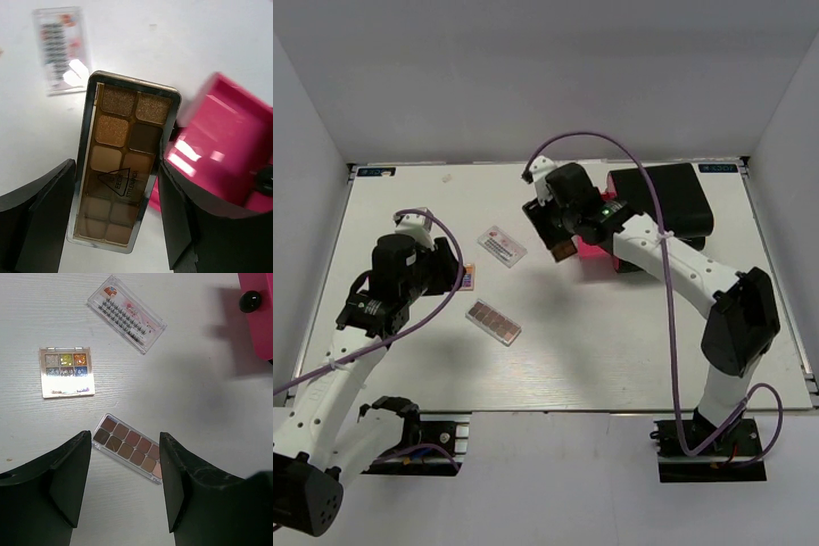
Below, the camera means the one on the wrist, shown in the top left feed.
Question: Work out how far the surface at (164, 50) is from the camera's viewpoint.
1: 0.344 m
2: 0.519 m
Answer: 1

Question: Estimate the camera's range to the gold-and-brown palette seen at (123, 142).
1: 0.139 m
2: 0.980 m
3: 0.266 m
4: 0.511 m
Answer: 1

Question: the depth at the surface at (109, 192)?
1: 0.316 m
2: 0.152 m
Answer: 2

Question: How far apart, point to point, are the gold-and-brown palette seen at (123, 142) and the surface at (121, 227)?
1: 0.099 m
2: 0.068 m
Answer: 2

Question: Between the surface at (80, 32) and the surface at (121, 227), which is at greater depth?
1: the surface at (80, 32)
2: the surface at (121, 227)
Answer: 1

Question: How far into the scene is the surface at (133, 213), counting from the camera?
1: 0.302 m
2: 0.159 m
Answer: 2

